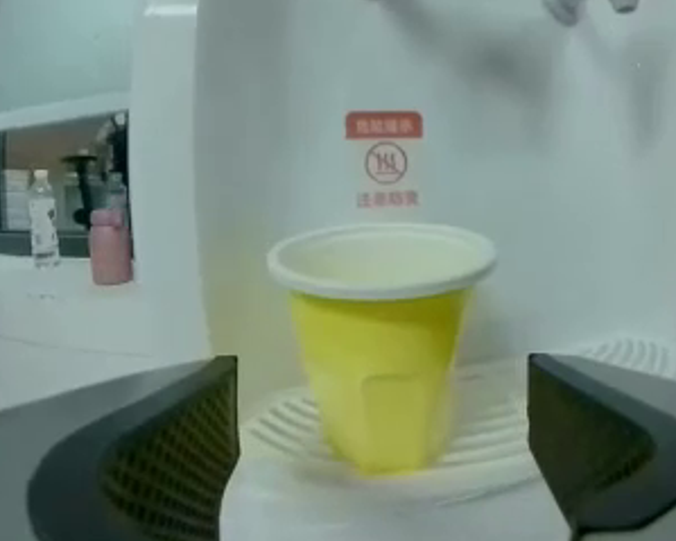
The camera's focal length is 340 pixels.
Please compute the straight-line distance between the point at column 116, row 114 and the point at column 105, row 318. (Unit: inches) 24.3 inches
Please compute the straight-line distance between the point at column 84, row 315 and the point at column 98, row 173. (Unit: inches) 25.3 inches
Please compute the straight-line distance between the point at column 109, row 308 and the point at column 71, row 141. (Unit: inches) 26.5 inches
